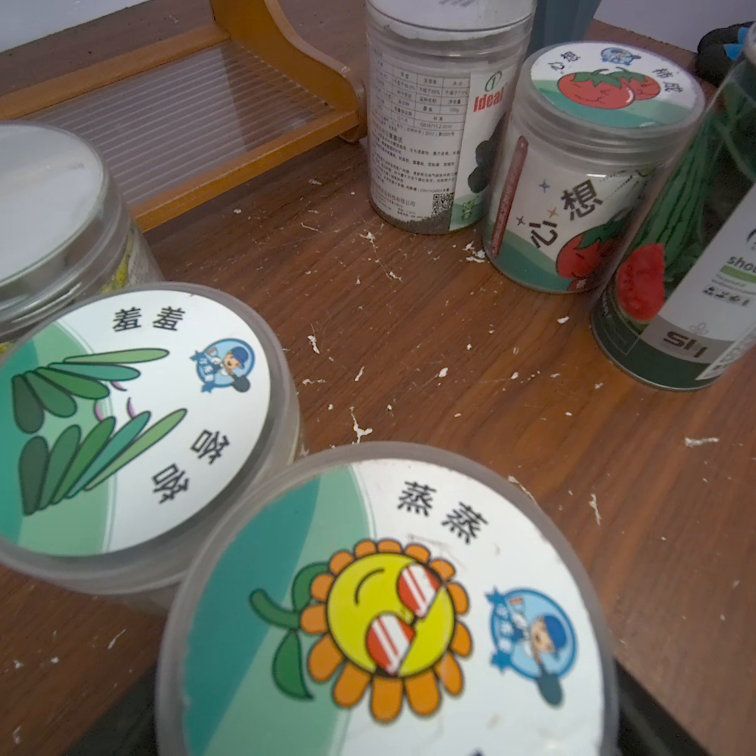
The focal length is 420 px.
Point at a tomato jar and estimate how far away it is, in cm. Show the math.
Position in the image: (607, 106)
Opposite edges: (509, 123), (641, 199)
Size in the image = sqrt((641 - 509)^2 + (199 - 123)^2) = 152 px
Real size: about 7.2 cm
Distance from the camera = focal length * real size / size in the image = 420 * 7.2 / 152 = 19.9 cm
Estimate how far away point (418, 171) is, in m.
0.244
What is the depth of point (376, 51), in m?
0.218
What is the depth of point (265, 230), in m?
0.270
